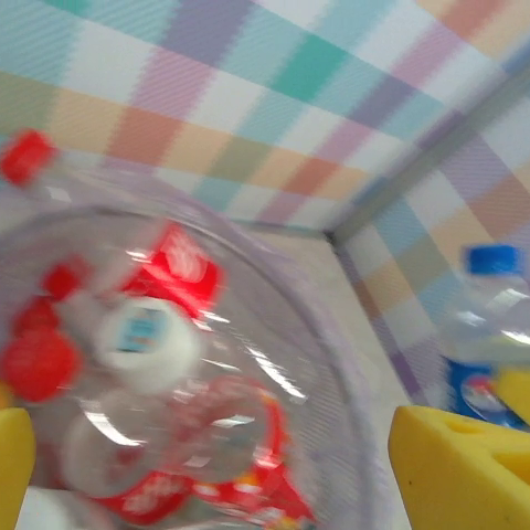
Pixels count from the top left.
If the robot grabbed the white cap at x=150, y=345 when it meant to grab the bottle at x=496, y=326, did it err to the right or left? left
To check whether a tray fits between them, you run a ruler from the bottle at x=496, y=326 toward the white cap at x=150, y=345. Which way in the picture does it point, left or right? left
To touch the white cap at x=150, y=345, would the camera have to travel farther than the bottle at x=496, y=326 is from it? no
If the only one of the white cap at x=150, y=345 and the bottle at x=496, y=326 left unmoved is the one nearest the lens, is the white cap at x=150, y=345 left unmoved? yes
